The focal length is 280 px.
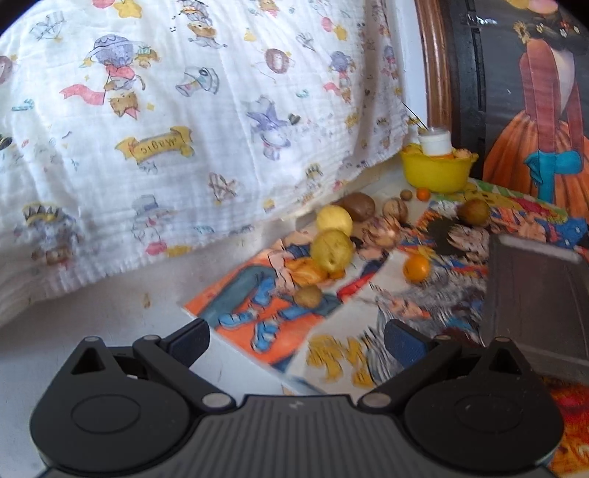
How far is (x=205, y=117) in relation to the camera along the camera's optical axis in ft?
0.76

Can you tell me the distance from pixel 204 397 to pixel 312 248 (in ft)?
0.94

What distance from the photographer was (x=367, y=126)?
50.5cm

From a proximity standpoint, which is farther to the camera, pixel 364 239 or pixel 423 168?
pixel 423 168

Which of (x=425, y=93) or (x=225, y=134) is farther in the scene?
(x=425, y=93)

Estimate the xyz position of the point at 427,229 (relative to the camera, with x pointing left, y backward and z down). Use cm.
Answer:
(-22.8, -43.9, -4.4)

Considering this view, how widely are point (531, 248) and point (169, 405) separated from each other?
1.713 feet

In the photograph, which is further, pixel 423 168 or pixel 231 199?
pixel 423 168

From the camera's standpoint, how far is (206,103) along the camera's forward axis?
0.739 ft

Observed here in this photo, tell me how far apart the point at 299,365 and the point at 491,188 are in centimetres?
72.6

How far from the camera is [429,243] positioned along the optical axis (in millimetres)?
400

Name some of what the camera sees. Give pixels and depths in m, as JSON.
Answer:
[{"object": "orange", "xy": [416, 267], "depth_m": 0.308}, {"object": "fruits", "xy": [331, 250], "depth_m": 0.322}, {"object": "colourful mat", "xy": [258, 305], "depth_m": 0.294}, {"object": "white jar", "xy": [435, 142], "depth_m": 0.543}, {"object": "yellow bowl", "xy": [436, 173], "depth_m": 0.548}, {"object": "printed cloth", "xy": [166, 110], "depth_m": 0.201}]

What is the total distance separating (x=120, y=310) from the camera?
25.4cm

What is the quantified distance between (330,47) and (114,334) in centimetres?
46.7

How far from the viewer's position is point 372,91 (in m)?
0.49

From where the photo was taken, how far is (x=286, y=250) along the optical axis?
0.40m

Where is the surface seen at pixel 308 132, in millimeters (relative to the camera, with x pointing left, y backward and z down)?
(-14, -319, -154)

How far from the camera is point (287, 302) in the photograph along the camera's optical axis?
30.0cm
